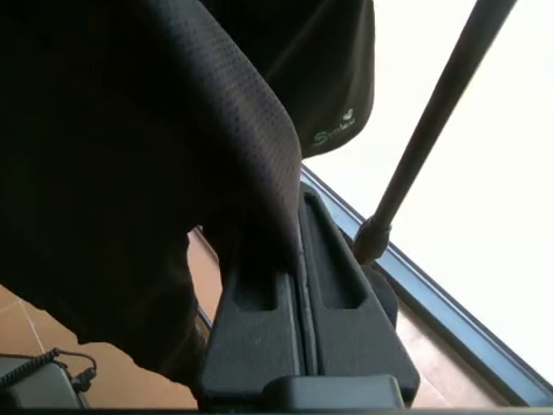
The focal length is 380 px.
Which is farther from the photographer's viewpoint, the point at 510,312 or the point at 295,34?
the point at 510,312

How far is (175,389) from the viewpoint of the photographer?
99.1 cm

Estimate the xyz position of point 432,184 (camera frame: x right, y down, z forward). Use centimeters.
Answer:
(46.3, -6.7, 114.3)

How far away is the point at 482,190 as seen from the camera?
40.26 inches

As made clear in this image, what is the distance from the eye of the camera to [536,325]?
1106mm

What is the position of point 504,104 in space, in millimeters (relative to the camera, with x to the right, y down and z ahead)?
(502, -226, 854)

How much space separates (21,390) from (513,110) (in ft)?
3.976

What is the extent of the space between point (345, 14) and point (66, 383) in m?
0.862

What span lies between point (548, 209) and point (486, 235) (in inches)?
7.85

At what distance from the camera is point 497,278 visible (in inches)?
44.52

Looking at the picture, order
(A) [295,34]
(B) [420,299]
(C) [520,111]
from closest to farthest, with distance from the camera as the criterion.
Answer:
(A) [295,34] < (C) [520,111] < (B) [420,299]

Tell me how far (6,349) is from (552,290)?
150.5cm

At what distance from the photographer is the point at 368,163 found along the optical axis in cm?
128.5

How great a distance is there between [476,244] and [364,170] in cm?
41.1

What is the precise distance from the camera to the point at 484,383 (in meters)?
1.059

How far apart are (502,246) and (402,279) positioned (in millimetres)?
286

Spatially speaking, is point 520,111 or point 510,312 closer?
point 520,111

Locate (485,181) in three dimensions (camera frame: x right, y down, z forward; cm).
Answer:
(53.8, -6.7, 99.8)

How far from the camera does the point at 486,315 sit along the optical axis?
1.207 metres

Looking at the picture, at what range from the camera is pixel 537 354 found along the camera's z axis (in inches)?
45.20

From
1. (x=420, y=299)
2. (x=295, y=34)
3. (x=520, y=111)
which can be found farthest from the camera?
(x=420, y=299)

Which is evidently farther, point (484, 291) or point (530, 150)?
point (484, 291)

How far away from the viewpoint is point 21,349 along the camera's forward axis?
1019 millimetres
